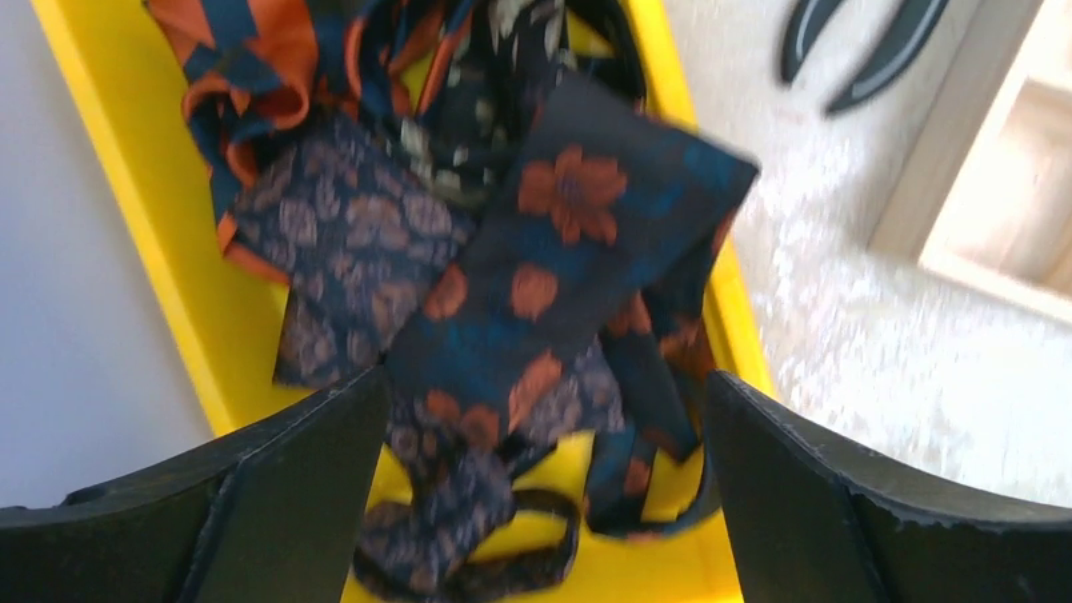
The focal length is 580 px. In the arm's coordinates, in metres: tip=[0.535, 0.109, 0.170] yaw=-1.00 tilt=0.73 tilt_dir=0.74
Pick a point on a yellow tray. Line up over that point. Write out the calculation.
Yellow tray: pixel (222, 306)
Where the gripper would land: (581, 325)
Gap right in the picture ≈ -0.172 m
Gap up in the picture ≈ -0.001 m
Picture right, in the arm's axes = (cos(yaw), sin(yaw)) = (cos(-1.00), sin(-1.00)) = (0.540, -0.841)
Picture up, in the arm's axes = (-sin(yaw), cos(yaw)) = (0.841, 0.540)
Move = gap right × picture right + gap up × picture up = -0.172 × (0.540, -0.841) + (-0.001) × (0.841, 0.540) = (-0.094, 0.144) m
New position = tip + move = (0.535, 0.109) + (-0.094, 0.144) = (0.441, 0.253) m
Distance to move = √((-0.094)² + 0.144²) = 0.172 m
Already lined up (within 0.02 m)? 0.172 ≥ 0.02, so no
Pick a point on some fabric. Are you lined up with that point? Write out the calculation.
Fabric: pixel (484, 222)
Where the gripper would land: (581, 325)
Gap right in the picture ≈ -0.038 m
Gap up in the picture ≈ 0.039 m
Picture right, in the arm's axes = (cos(yaw), sin(yaw)) = (cos(-1.00), sin(-1.00)) = (0.540, -0.841)
Picture up, in the arm's axes = (-sin(yaw), cos(yaw)) = (0.841, 0.540)
Move = gap right × picture right + gap up × picture up = -0.038 × (0.540, -0.841) + 0.039 × (0.841, 0.540) = (0.012, 0.053) m
New position = tip + move = (0.535, 0.109) + (0.012, 0.053) = (0.547, 0.162) m
Distance to move = √(0.012² + 0.053²) = 0.054 m
Lined up (within 0.02 m)? 0.054 ≥ 0.02, so no
